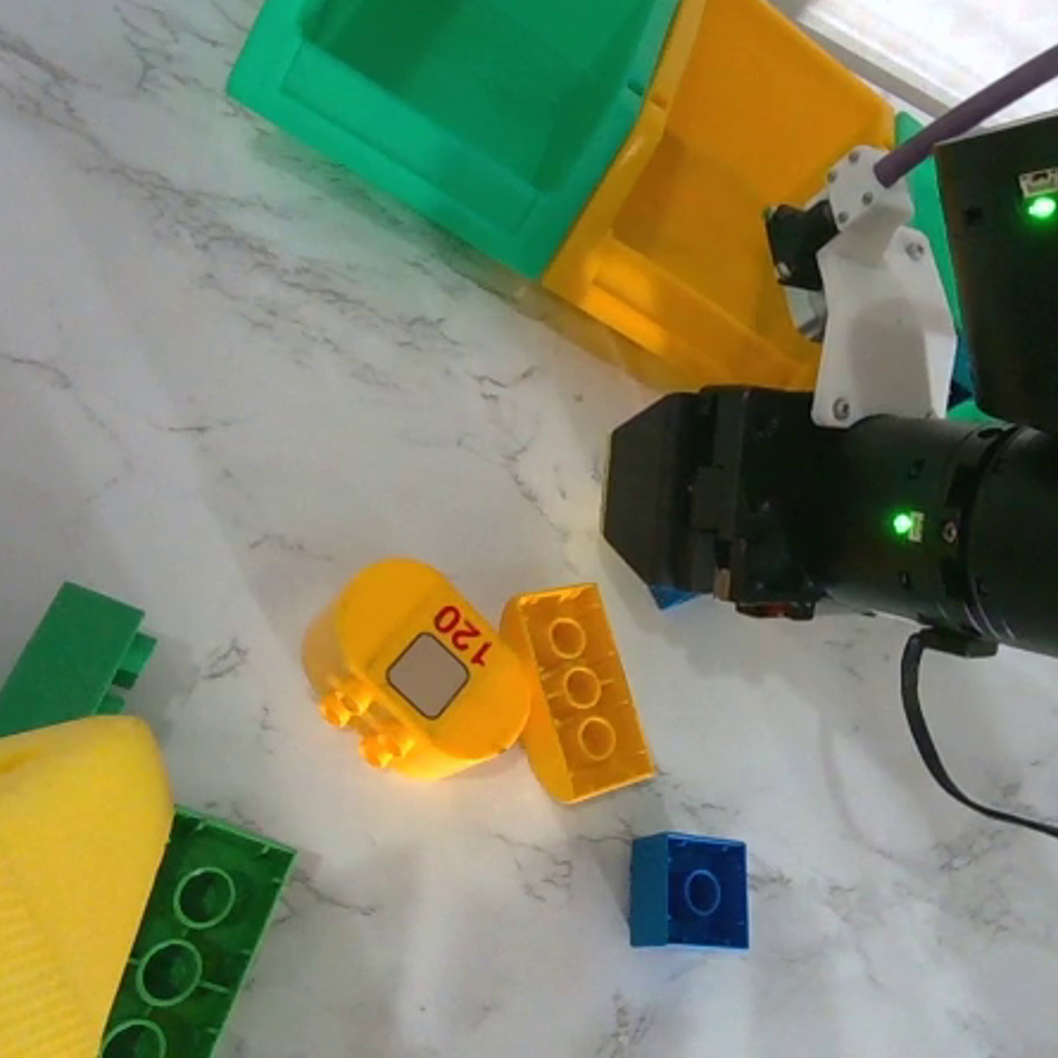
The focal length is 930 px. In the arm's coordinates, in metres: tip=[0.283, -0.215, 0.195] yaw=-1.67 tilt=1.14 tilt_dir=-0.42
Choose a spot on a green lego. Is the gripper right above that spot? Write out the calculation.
Green lego: at (186, 942)
Where the gripper would land: (234, 904)
Error right in the picture ≈ -0.009 m
Error up in the picture ≈ -0.009 m
Picture right, in the arm's axes = (cos(yaw), sin(yaw)) = (cos(-1.67), sin(-1.67)) = (-0.099, -0.995)
Picture up, in the arm's axes = (-sin(yaw), cos(yaw)) = (0.995, -0.099)
Move = error right · picture right + error up · picture up = -0.009 · (-0.099, -0.995) + (-0.009) · (0.995, -0.099) = (-0.008, 0.010) m
Goal = tip + move = (0.283, -0.215) + (-0.008, 0.010) = (0.275, -0.205) m
Length of the move = √((-0.008)² + 0.010²) = 0.013 m
Lined up (within 0.02 m)? 0.013 < 0.02, so yes
